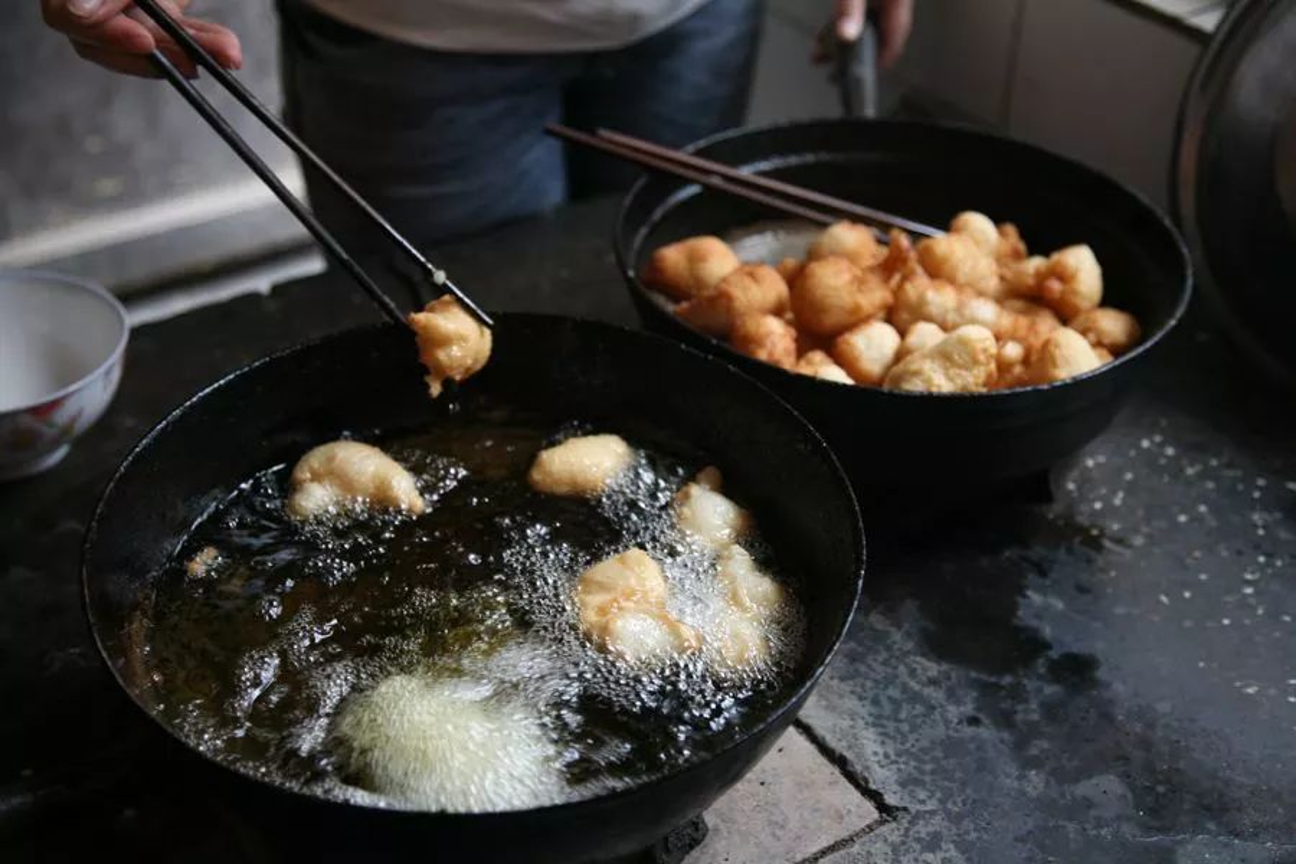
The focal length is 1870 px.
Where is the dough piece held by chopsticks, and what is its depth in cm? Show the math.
Position in the image: (450, 343)
Opposite edges: (439, 298), (460, 380)
Apparent size = √((460 - 439)² + (380 - 298)²) = 85 px
True size ≈ 4.3 cm
Depth = focal length × true size / apparent size = 1870 × 4.3 / 85 = 94.6 cm
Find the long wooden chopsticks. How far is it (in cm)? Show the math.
Position in the image: (739, 182)
Opposite edges: (546, 127), (941, 234)
Apparent size = √((941 - 546)² + (234 - 127)²) = 409 px
True size ≈ 25.0 cm
Depth = focal length × true size / apparent size = 1870 × 25.0 / 409 = 114.3 cm
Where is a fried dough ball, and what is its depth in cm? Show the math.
Position in the image: (448, 748)
Opposite edges: (336, 722), (560, 771)
Apparent size = √((560 - 336)² + (771 - 722)²) = 229 px
True size ≈ 10.1 cm
Depth = focal length × true size / apparent size = 1870 × 10.1 / 229 = 82.5 cm
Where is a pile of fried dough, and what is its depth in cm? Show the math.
Position in the image: (906, 307)
Opposite edges: (647, 281), (1135, 320)
Apparent size = √((1135 - 647)² + (320 - 281)²) = 490 px
True size ≈ 28.4 cm
Depth = focal length × true size / apparent size = 1870 × 28.4 / 490 = 108.4 cm
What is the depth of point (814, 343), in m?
1.094
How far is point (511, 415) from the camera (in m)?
1.030
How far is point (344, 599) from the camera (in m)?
0.909
